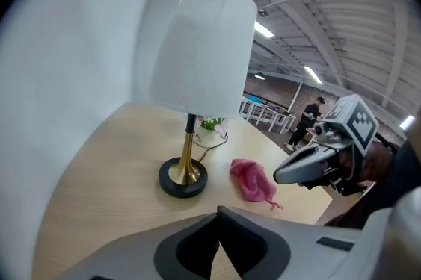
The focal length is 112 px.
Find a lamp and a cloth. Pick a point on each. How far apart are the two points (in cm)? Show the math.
Lamp: at (200, 52), depth ≈ 9.9 cm
Cloth: at (253, 180), depth ≈ 30.8 cm
Offset in the image plane ≈ 22.7 cm
Depth offset = 30.8 − 9.9 = 20.9 cm
Straight-line distance = √(offset in the image plane² + depth offset²) = √(22.7² + 20.9²) = 30.9 cm
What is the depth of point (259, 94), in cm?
554.6
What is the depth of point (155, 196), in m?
0.233
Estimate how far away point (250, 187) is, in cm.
30.7
